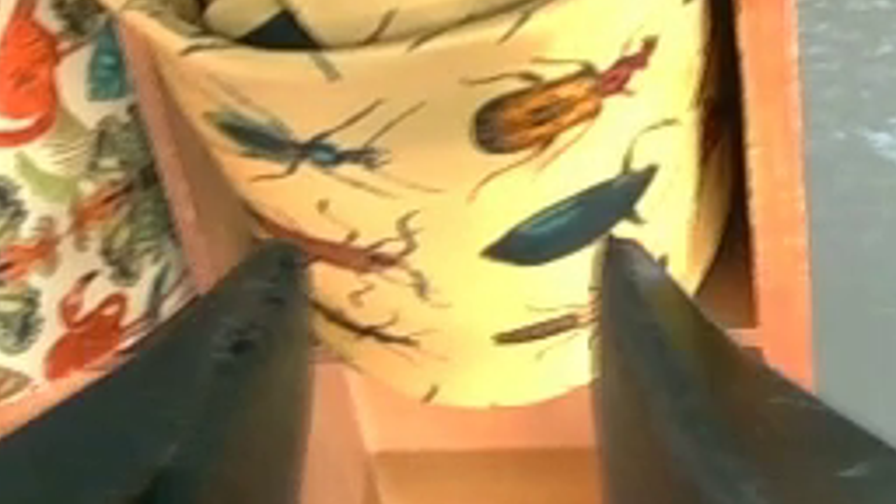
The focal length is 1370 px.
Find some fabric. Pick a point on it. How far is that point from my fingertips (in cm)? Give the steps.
Where the fingertips would meet: pixel (446, 276), depth ≈ 14.9 cm
Fabric: pixel (432, 43), depth ≈ 15.9 cm
Forward = object depth - fingertip depth = 15.9 - 14.9 = 1.0 cm
Right of the fingertips ≈ -0.2 cm
Down from the fingertips ≈ -2.6 cm
Distance = √(forward² + right² + down²) = √(1.0² + (-0.2)² + (-2.6)²) = 2.8 cm
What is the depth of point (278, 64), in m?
0.16
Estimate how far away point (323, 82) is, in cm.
16.4
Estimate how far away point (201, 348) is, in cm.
11.1
